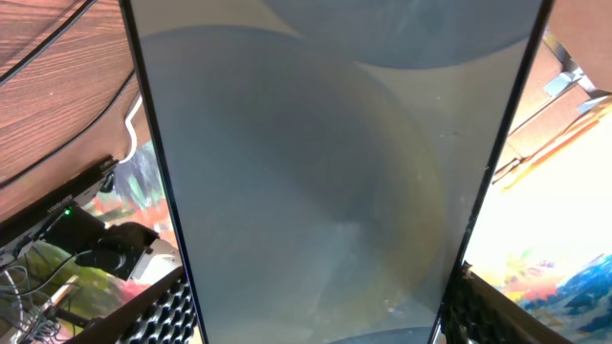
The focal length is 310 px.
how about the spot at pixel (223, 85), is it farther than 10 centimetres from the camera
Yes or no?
No.

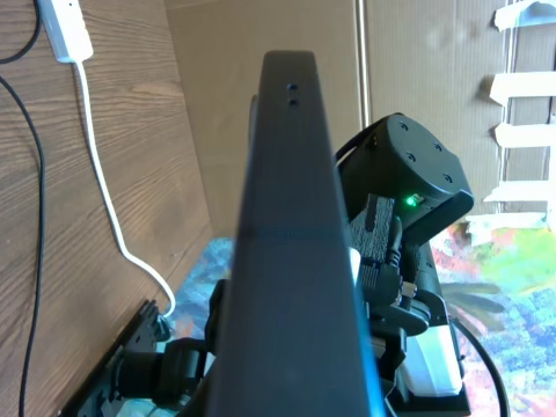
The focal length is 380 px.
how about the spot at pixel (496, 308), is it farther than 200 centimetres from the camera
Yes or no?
No.

